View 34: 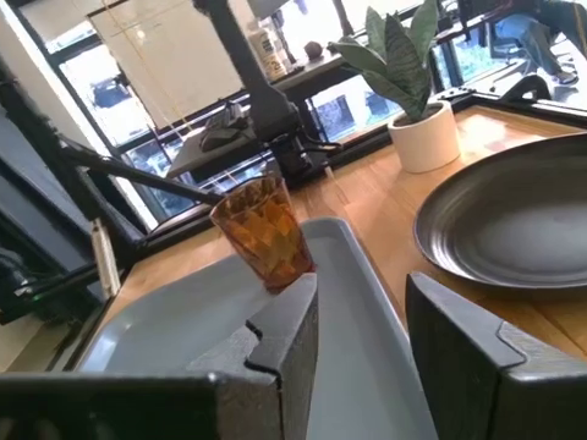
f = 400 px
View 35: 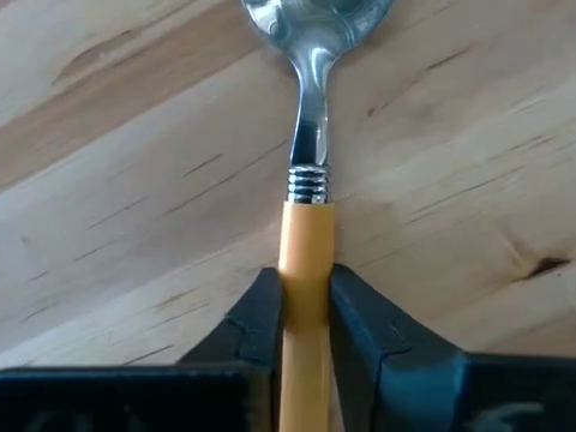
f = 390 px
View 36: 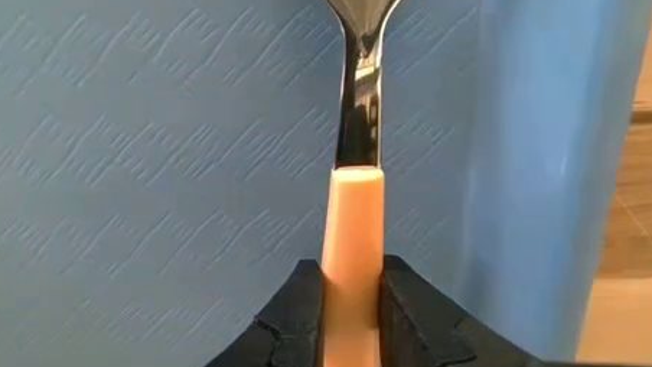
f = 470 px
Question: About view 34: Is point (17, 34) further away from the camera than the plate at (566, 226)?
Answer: yes

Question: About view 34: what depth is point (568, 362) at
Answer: about 5.8 cm

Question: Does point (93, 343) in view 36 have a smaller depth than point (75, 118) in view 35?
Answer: no

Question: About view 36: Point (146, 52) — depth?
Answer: about 10.1 cm

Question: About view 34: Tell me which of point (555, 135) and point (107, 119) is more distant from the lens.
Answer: point (107, 119)

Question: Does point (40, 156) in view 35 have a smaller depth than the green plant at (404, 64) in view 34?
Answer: yes

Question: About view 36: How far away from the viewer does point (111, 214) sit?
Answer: about 11.2 cm

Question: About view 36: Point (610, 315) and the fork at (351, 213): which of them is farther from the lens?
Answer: point (610, 315)

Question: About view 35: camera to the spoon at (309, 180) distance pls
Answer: about 9.7 cm

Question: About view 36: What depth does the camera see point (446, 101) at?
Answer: about 10.9 cm

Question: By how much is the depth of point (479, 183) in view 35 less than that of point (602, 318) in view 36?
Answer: 3.2 cm

